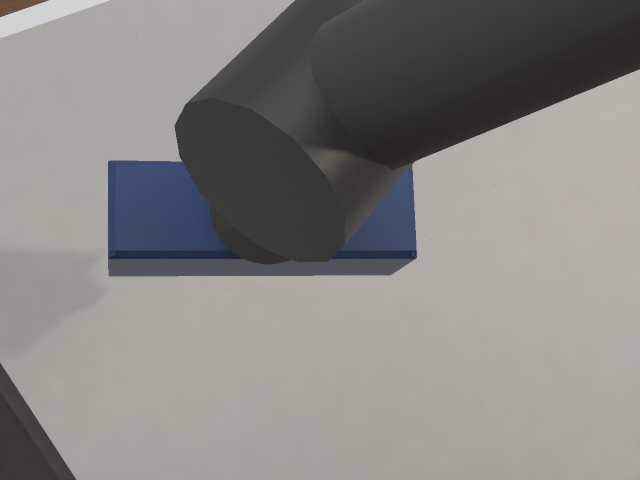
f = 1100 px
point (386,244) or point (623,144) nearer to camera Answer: point (386,244)
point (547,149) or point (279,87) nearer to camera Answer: point (279,87)
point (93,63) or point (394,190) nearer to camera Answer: point (394,190)
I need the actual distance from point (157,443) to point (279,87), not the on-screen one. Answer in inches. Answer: 20.0 in
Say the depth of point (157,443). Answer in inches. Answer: 30.0 in
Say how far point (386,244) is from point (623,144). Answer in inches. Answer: 12.0 in
